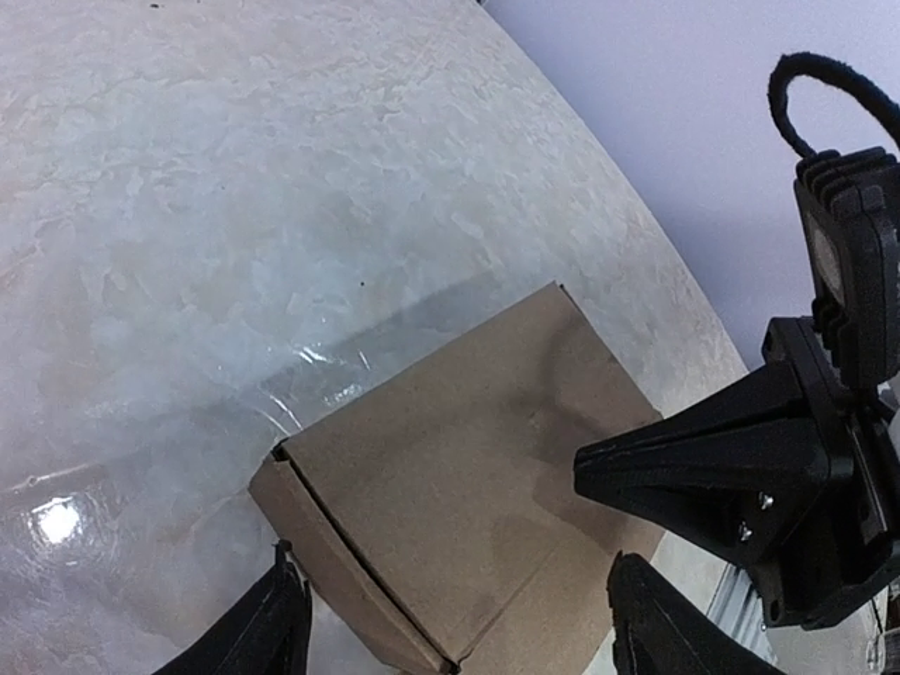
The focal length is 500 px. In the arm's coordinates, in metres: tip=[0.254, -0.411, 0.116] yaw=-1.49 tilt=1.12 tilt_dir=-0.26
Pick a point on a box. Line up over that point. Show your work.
Box: at (432, 516)
Spot straight below the gripper: (346, 592)
Error right in the image ≈ 0.027 m
Error up in the image ≈ 0.027 m
Image right, in the arm's axes = (cos(yaw), sin(yaw)) = (cos(-1.49), sin(-1.49)) = (0.081, -0.997)
Image up, in the arm's axes = (-sin(yaw), cos(yaw)) = (0.997, 0.081)
Move = error right × image right + error up × image up = 0.027 × (0.081, -0.997) + 0.027 × (0.997, 0.081) = (0.029, -0.025) m
Goal = tip + move = (0.254, -0.411) + (0.029, -0.025) = (0.283, -0.436) m
Distance to move = √(0.029² + (-0.025)²) = 0.038 m
Lined up before the move (within 0.02 m)? 0.038 ≥ 0.02, so no
